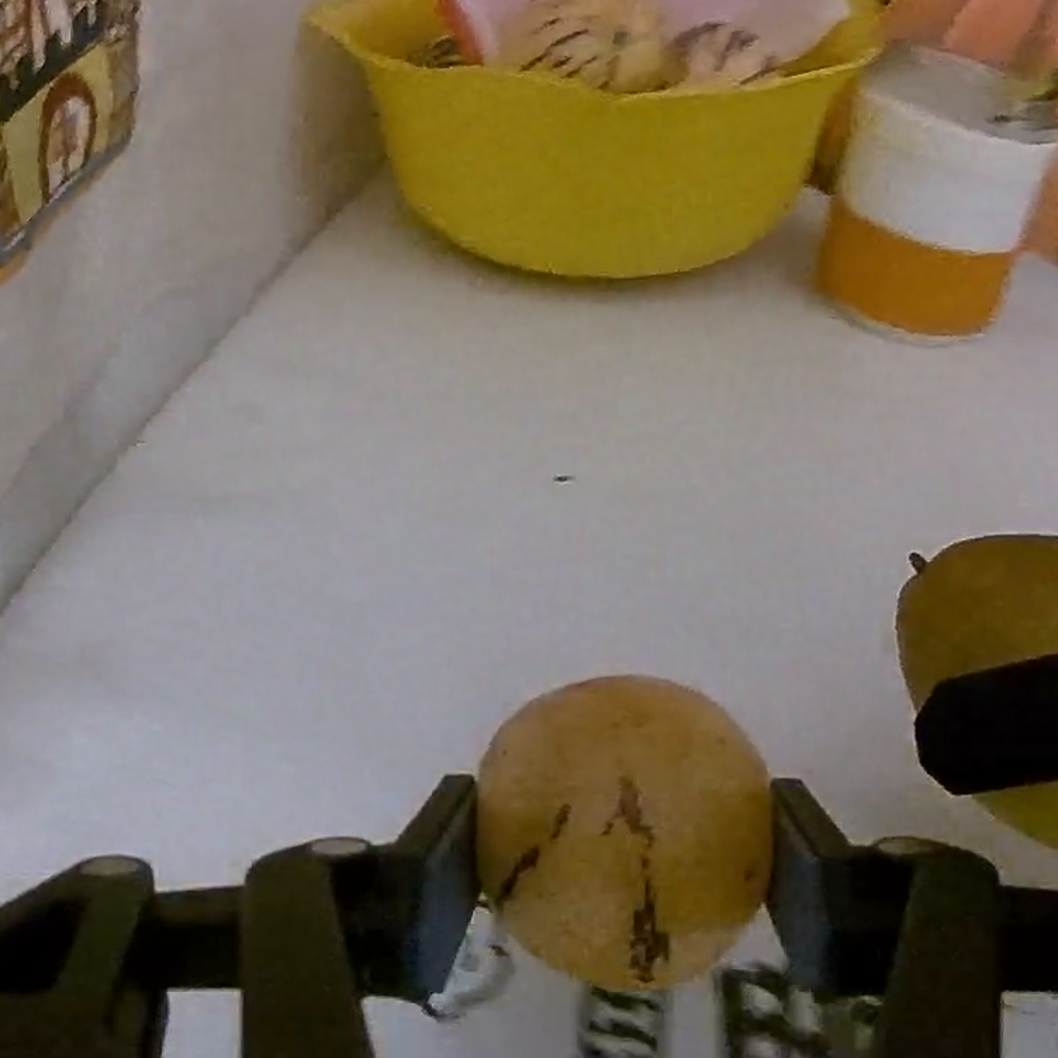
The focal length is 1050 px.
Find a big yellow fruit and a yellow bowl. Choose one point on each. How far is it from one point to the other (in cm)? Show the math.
Big yellow fruit: at (623, 795), depth: about 13.4 cm
Yellow bowl: at (545, 173), depth: about 32.7 cm
Difference in the image plane: about 15.8 cm
Depth difference = 32.7 - 13.4 = 19.3 cm
Distance = sqrt(difference in the image plane^2 + depth difference^2) = sqrt(15.8^2 + 19.3^2) = 24.9 cm
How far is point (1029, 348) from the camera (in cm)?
41.0
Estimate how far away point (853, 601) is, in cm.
27.6
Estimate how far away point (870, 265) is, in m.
0.381
